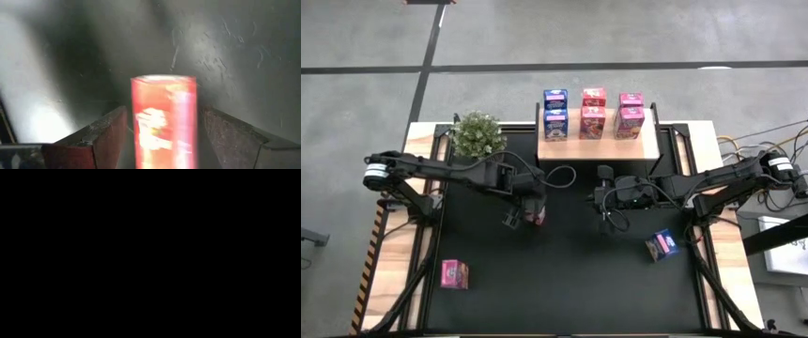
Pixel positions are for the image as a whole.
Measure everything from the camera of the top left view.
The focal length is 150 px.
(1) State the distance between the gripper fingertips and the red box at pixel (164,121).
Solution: The separation between the fingertips and the red box at pixel (164,121) measures 0.3 in.
